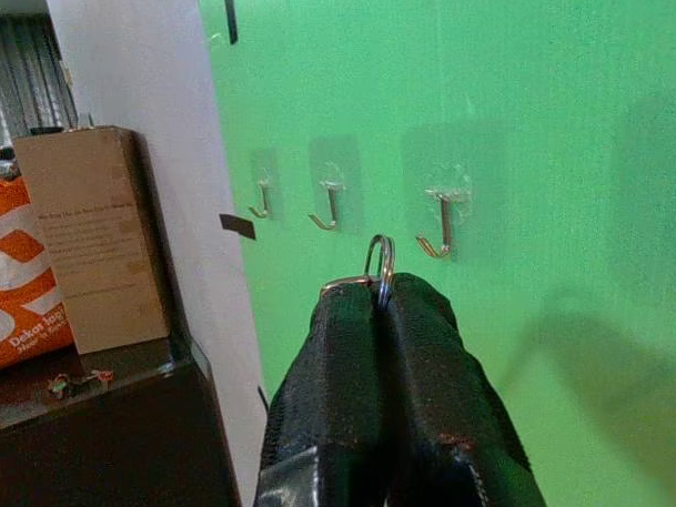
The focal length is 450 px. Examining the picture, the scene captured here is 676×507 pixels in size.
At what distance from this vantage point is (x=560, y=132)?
0.118 m

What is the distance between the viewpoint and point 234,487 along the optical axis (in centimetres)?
81.7

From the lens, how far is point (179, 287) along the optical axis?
0.807 m

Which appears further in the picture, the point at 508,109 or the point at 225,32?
the point at 225,32

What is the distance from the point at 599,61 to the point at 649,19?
12 mm

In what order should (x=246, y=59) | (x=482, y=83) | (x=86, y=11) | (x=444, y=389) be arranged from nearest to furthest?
(x=444, y=389) < (x=482, y=83) < (x=246, y=59) < (x=86, y=11)

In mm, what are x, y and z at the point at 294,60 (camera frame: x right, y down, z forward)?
(-22, -100, 232)

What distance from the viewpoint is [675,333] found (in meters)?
0.104

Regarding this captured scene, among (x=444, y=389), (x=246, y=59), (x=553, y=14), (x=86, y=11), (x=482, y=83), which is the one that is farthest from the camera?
(x=86, y=11)

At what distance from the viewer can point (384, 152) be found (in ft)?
0.604

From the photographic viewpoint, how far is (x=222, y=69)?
0.334 m

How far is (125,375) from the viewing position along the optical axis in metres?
0.722

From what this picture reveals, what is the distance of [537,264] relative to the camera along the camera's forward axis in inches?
5.21

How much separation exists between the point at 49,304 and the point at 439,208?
0.833m

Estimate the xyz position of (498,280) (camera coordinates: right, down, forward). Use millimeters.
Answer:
(52, 9, 146)

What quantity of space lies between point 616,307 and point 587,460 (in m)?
0.050

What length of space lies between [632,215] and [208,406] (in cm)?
76.4

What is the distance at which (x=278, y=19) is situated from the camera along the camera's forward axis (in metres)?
0.237

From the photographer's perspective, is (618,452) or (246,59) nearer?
(618,452)

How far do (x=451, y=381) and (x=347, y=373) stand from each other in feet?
0.048

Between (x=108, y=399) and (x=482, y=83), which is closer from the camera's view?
(x=482, y=83)

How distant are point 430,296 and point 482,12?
0.088m

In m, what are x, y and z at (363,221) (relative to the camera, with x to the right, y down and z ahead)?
(0.012, -0.015, 0.210)
